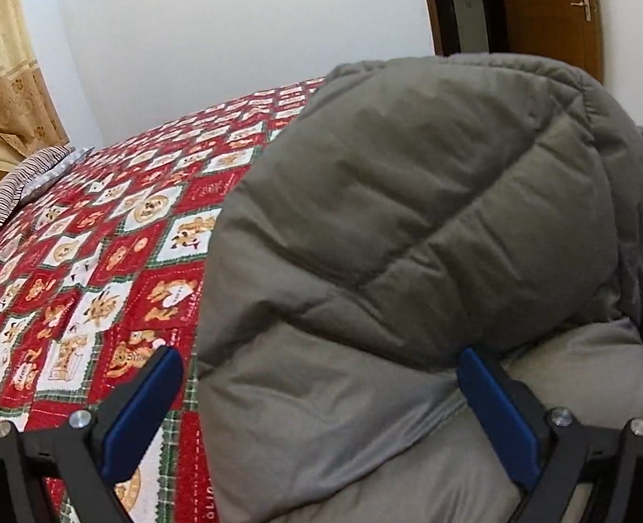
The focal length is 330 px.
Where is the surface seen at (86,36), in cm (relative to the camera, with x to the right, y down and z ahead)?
(-163.3, -155.5, 143.0)

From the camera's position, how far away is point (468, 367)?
0.097 m

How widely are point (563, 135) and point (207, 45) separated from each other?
222.9cm

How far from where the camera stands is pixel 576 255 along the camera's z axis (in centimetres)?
8.5

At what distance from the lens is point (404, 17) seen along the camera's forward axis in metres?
1.658

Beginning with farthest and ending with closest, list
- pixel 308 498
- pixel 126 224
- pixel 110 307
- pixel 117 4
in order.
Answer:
pixel 117 4 → pixel 126 224 → pixel 110 307 → pixel 308 498

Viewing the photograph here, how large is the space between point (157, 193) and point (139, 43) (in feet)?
6.595

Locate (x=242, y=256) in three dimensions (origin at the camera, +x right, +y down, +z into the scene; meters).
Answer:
(-0.027, -0.002, 0.108)

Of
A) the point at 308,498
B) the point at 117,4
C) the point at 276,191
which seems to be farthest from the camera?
the point at 117,4

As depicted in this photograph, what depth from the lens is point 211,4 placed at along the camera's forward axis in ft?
4.940

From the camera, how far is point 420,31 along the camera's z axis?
1715 mm

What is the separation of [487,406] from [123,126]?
8.360ft

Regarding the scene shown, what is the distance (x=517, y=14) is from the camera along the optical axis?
162.2 cm

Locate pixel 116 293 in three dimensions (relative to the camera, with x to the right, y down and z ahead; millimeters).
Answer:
(-200, 33, 274)

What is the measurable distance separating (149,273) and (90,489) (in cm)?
28.1

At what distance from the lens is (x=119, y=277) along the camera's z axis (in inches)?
11.63

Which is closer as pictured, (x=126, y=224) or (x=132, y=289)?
(x=132, y=289)

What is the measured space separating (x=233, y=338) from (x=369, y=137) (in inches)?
3.05

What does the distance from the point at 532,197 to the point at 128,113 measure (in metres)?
2.494

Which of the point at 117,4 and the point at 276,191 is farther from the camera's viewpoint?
the point at 117,4

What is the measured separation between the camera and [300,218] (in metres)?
0.104

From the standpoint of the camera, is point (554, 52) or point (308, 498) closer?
point (308, 498)

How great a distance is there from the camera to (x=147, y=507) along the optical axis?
11.8 centimetres
